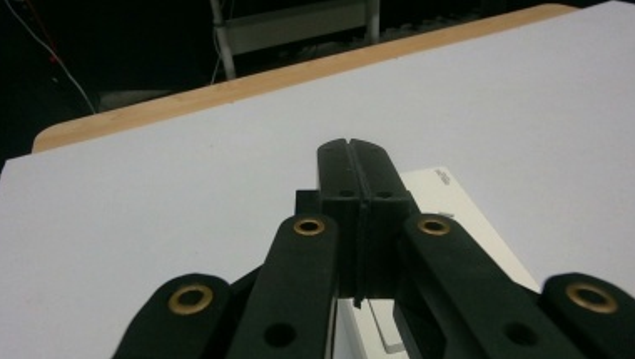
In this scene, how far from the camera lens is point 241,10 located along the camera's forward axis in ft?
6.151

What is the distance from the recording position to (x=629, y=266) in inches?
7.68

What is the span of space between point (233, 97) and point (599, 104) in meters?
0.371

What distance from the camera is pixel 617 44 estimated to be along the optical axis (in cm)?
44.8

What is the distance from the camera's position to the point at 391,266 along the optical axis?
0.288ft

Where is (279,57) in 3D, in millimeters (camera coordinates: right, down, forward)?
(-205, -666, 1999)

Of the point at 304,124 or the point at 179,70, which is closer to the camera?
the point at 304,124

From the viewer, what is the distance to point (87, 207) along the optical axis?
267 millimetres

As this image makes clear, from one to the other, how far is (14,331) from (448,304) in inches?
9.23

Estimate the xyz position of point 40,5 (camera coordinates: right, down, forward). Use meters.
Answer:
(-1.148, -0.721, 1.528)

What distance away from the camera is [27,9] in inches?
58.66

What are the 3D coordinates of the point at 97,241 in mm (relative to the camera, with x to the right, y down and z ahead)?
(-146, 41, 240)

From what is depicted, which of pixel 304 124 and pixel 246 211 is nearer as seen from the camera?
pixel 246 211

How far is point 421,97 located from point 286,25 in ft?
5.409

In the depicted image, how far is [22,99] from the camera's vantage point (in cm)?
119.4

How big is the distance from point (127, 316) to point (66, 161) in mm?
195

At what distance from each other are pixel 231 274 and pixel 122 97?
1.893 meters

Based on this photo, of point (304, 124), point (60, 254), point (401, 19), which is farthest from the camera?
point (401, 19)

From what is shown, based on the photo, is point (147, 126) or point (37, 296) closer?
point (37, 296)

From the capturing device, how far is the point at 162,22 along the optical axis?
1.671m

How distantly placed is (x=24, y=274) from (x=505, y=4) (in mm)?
1491

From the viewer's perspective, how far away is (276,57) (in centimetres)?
199.0

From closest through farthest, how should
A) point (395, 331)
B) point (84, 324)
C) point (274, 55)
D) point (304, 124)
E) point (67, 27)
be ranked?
point (395, 331) → point (84, 324) → point (304, 124) → point (67, 27) → point (274, 55)
